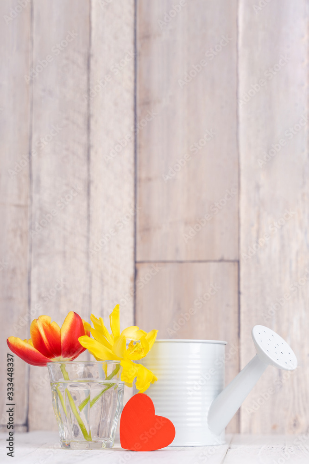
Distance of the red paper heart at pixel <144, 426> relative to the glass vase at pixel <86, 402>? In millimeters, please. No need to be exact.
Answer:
Roughly 64 mm
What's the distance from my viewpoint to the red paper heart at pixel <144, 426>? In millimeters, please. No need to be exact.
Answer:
Roughly 784 mm
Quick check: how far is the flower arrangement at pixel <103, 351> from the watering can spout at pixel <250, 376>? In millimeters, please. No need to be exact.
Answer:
Roughly 155 mm
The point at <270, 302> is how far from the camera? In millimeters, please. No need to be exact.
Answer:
Roughly 958 mm
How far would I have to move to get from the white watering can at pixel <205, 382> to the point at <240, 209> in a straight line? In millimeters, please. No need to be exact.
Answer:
Roughly 255 mm
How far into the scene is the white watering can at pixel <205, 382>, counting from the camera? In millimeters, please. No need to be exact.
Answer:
Roughly 815 mm
